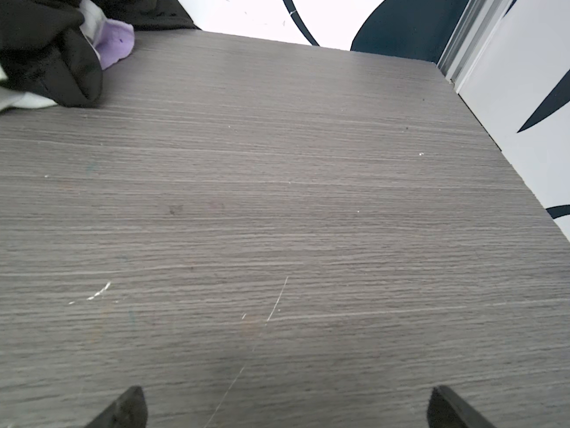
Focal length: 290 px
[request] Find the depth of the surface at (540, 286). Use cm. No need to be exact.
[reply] roughly 19cm
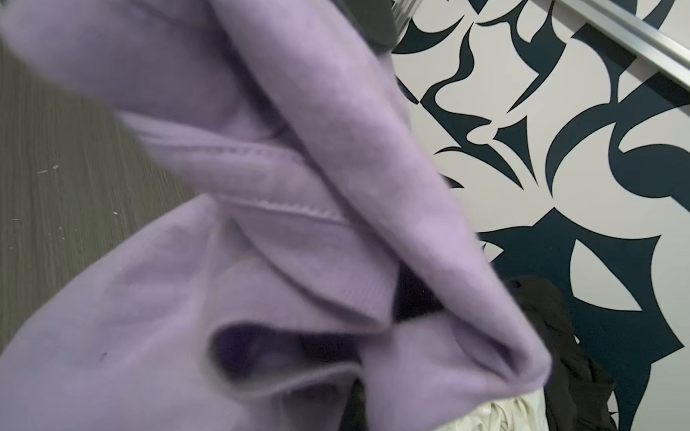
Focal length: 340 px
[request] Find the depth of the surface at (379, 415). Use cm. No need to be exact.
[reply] roughly 8cm
